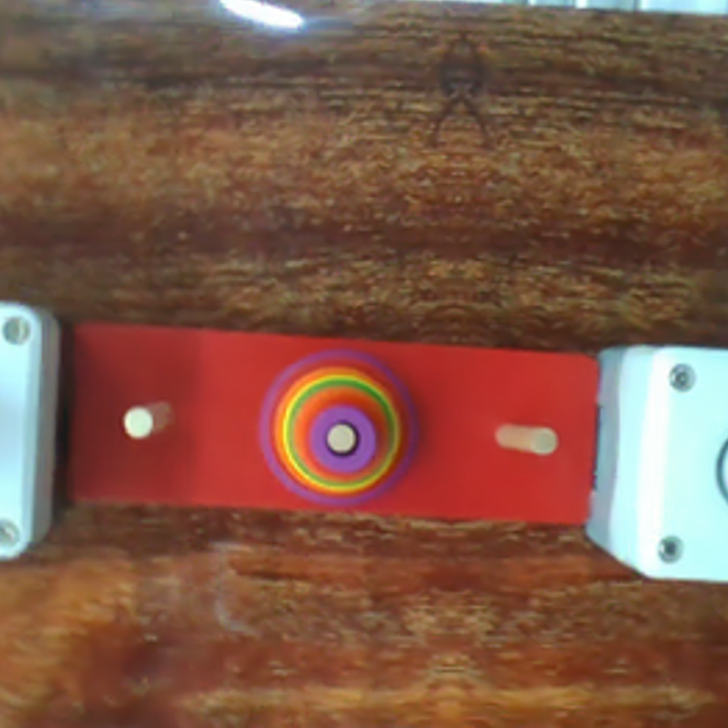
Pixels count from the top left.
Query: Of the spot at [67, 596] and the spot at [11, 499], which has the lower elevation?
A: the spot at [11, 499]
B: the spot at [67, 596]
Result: B: the spot at [67, 596]
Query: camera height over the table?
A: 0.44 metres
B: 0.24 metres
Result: A: 0.44 metres
